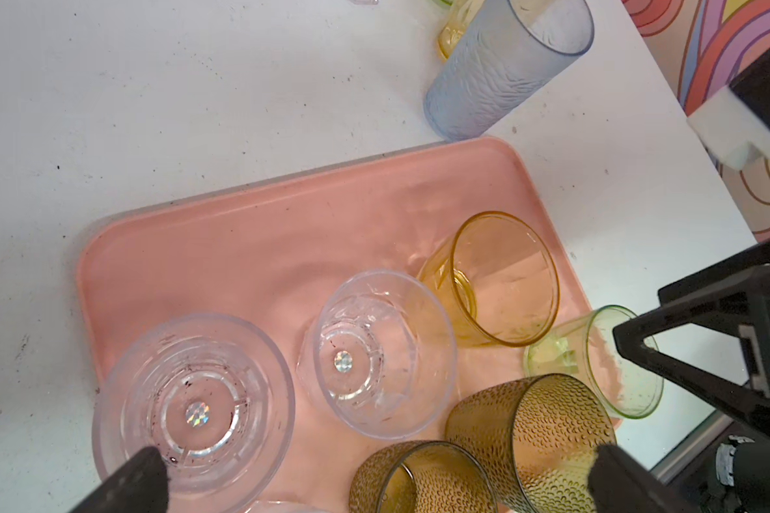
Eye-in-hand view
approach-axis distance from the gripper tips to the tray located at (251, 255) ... 21 cm
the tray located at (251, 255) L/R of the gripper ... left
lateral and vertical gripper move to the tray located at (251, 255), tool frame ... 9 cm to the left, 7 cm down
